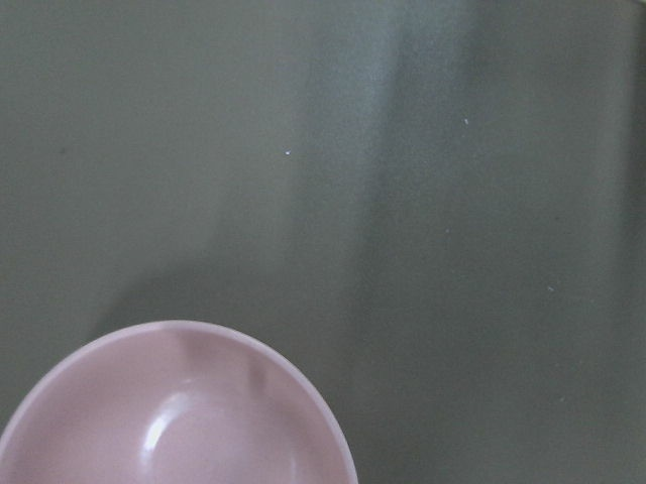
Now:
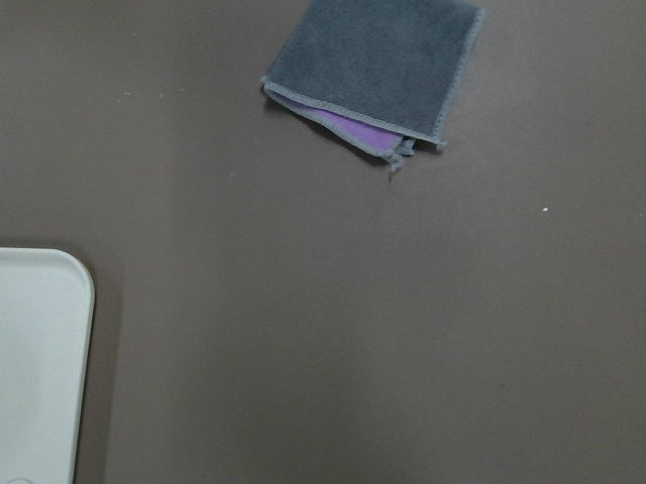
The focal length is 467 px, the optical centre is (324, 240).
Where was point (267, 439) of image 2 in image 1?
out of view
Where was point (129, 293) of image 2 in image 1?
out of view
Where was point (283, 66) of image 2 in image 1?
out of view
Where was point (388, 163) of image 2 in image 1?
out of view
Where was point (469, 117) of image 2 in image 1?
out of view
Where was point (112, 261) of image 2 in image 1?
out of view
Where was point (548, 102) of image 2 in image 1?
out of view
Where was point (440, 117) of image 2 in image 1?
out of view
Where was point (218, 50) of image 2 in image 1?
out of view
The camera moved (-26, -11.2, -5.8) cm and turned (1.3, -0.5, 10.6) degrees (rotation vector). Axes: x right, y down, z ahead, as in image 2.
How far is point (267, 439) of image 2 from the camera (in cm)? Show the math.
Same point in image 1: out of view, so can't triangulate
Estimated depth ≈ 31.1 cm
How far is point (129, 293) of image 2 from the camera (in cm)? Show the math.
Same point in image 1: out of view, so can't triangulate
Estimated depth ≈ 33.4 cm
